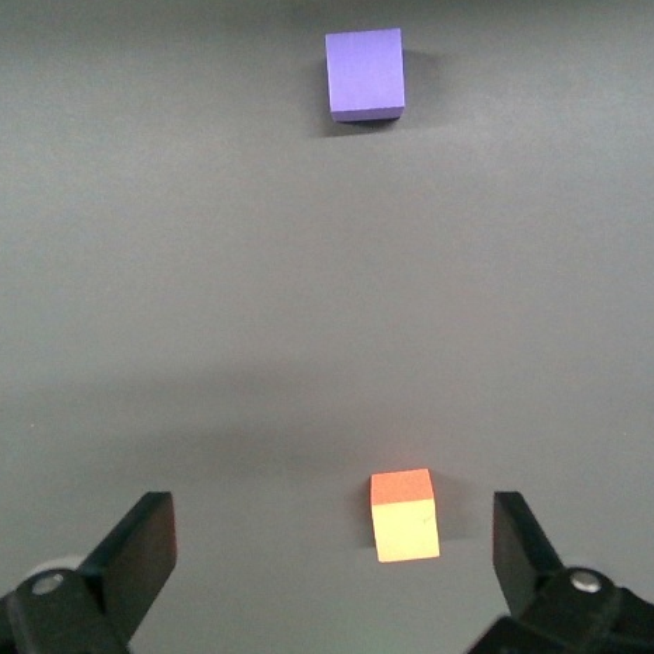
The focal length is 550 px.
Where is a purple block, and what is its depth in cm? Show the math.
Pixel: (365, 72)
Edges: (329, 78), (403, 73)
Size in pixels = √((403 − 329)² + (78 − 73)²) = 74 px
True size ≈ 6.0 cm
Depth = focal length × true size / size in pixels = 550 × 6.0 / 74 = 44.6 cm
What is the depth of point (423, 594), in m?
0.593
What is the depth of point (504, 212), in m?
0.508
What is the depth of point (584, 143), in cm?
49.5
